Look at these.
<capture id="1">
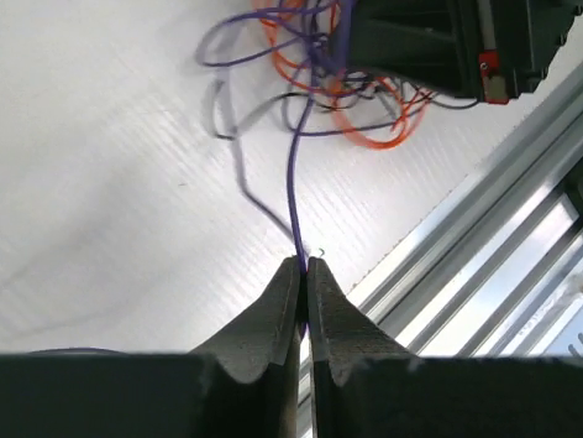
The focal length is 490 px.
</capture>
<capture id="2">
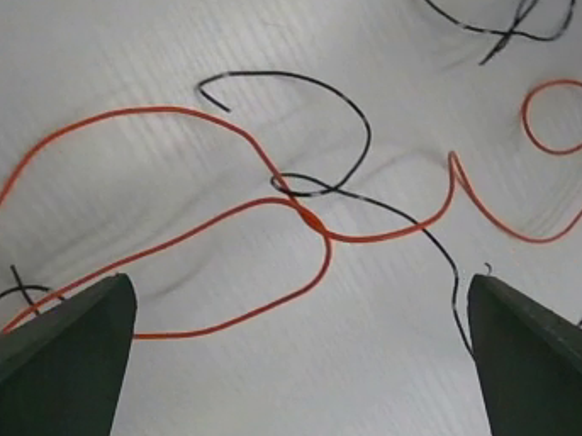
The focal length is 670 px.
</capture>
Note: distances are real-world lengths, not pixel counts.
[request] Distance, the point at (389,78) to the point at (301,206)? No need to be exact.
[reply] approx. 62 mm
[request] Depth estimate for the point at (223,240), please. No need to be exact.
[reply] approx. 251 mm
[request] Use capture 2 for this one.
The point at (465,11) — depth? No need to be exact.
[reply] approx. 272 mm
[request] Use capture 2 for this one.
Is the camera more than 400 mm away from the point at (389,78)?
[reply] no
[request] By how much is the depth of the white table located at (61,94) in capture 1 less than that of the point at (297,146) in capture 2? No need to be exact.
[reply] 41 mm
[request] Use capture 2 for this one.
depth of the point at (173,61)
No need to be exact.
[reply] approx. 236 mm
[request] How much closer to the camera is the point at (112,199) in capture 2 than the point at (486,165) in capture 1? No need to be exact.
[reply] 54 mm
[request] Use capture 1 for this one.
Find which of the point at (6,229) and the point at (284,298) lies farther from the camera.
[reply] the point at (6,229)
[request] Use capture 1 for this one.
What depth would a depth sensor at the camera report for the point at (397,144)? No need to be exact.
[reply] approx. 268 mm
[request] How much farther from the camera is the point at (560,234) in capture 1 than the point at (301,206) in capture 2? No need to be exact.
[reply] 51 mm
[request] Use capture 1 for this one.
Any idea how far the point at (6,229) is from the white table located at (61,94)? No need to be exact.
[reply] approx. 65 mm
